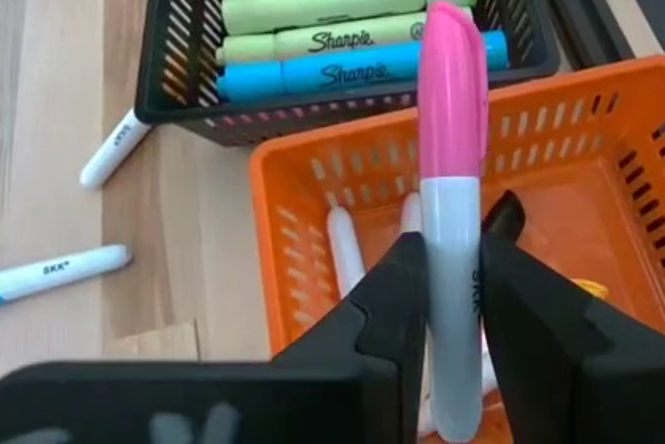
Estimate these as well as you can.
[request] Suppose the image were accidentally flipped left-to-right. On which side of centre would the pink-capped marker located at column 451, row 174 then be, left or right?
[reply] Left
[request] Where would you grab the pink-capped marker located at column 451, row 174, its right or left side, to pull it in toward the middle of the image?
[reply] Left
